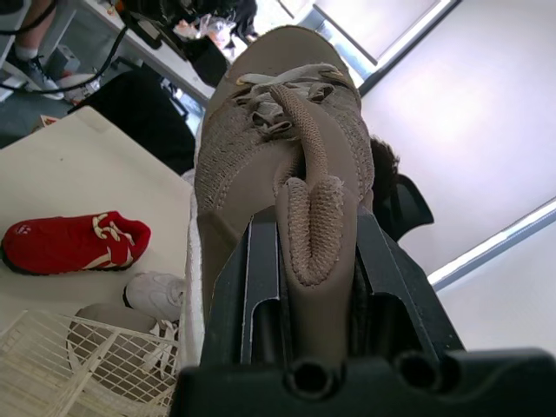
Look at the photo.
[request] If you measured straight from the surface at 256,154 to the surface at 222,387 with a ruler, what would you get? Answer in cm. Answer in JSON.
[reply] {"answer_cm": 7.6}
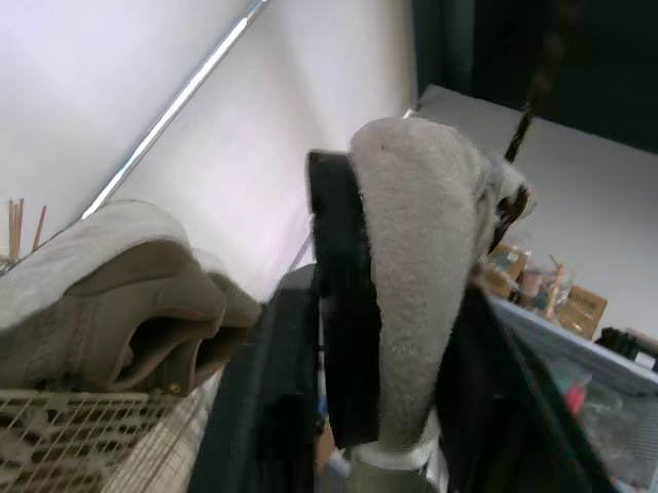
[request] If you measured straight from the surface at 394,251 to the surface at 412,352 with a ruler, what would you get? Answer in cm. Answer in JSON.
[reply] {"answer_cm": 1.6}
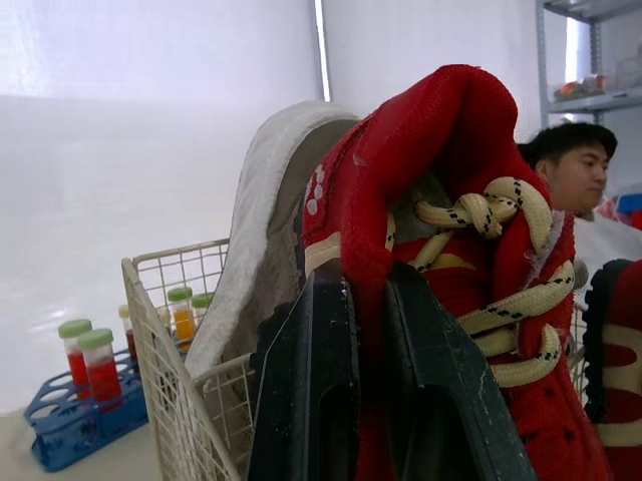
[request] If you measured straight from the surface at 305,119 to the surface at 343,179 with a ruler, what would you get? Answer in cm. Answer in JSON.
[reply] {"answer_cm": 12.1}
